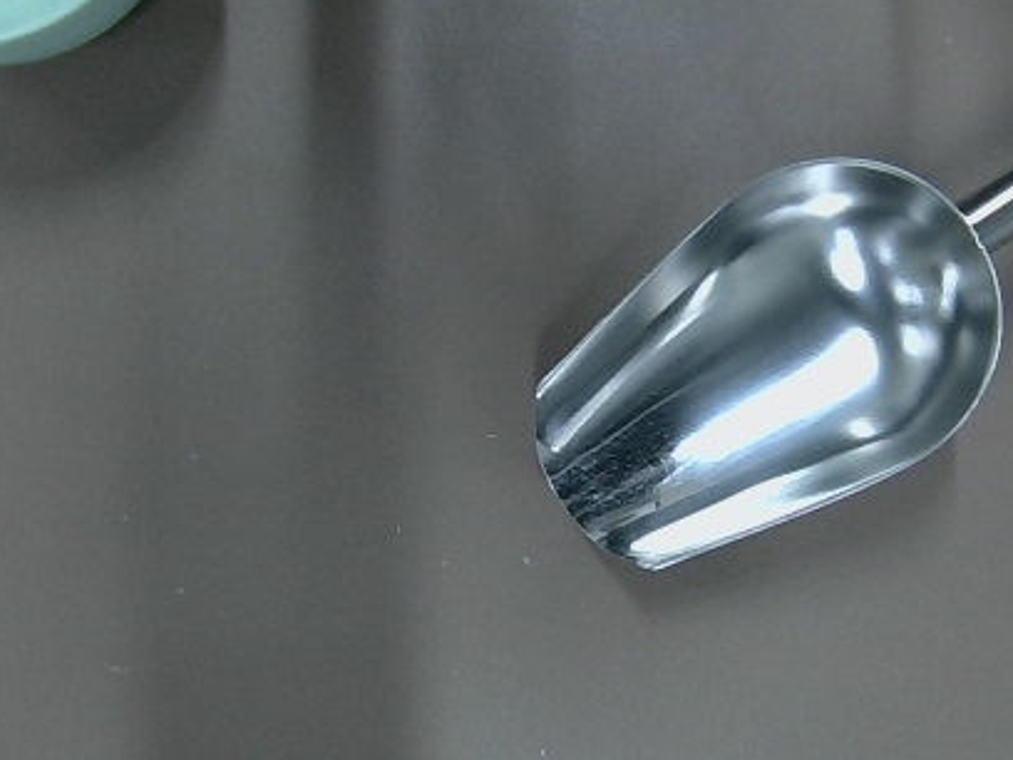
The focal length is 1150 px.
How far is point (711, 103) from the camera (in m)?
0.39
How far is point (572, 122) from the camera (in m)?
0.39
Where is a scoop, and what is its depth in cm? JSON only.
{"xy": [780, 361], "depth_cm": 36.0}
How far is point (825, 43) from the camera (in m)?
0.39
